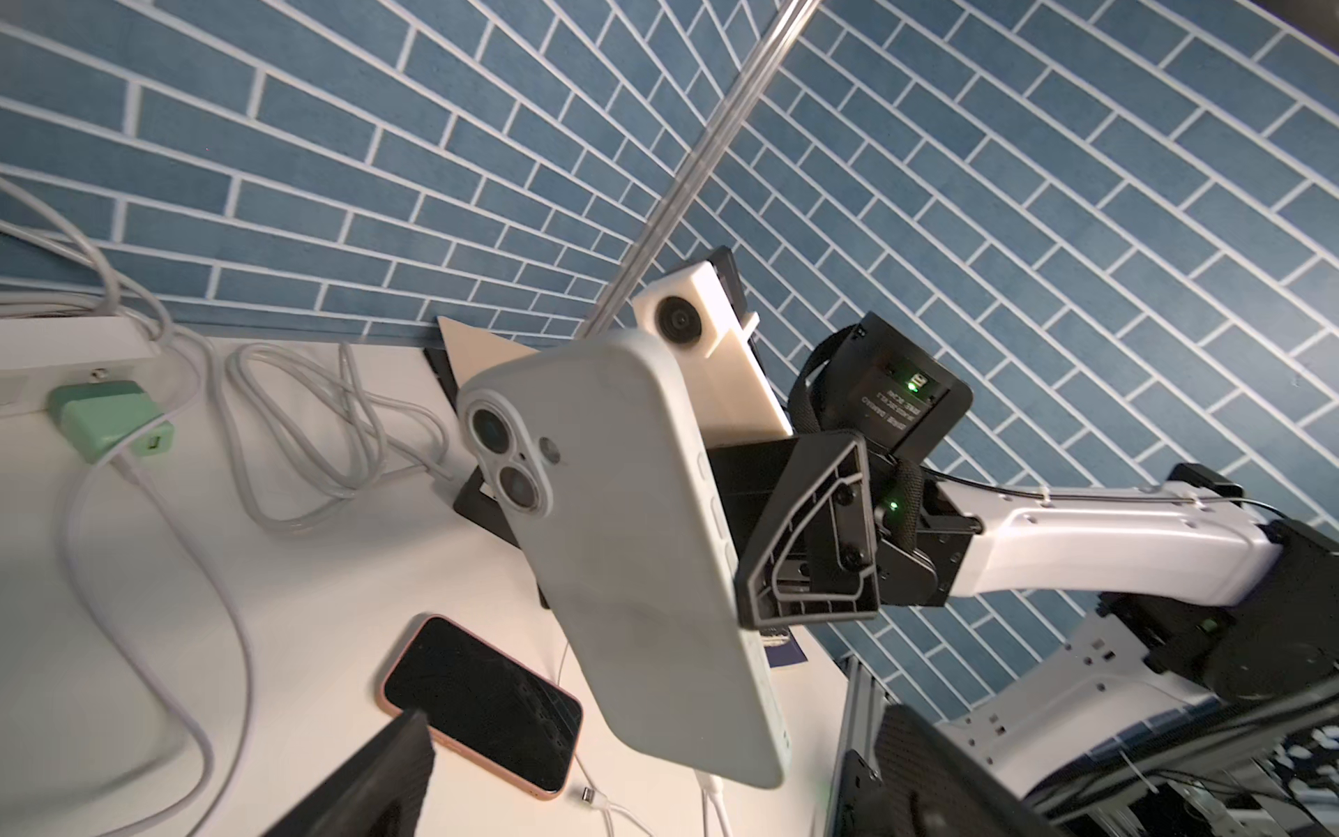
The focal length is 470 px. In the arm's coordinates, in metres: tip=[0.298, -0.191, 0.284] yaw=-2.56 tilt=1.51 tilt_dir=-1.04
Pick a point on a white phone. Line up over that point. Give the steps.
White phone: pixel (638, 536)
Spot straight below the gripper: below the image
Offset right in the image ≈ -0.012 m
Offset up in the image ≈ 0.035 m
Image right, in the arm's axes = (cos(yaw), sin(yaw)) = (cos(-2.56), sin(-2.56)) = (-0.836, -0.549)
Image up, in the arm's axes = (-sin(yaw), cos(yaw)) = (0.549, -0.836)
Move = offset right * image right + offset up * image up = -0.012 * (-0.836, -0.549) + 0.035 * (0.549, -0.836) = (0.029, -0.023) m
Goal = tip + move = (0.298, -0.191) + (0.029, -0.023) = (0.327, -0.214) m
Length of the move = sqrt(0.029^2 + (-0.023)^2) = 0.037 m
Lined up to begin with (within 0.02 m)? 0.037 >= 0.02, so no
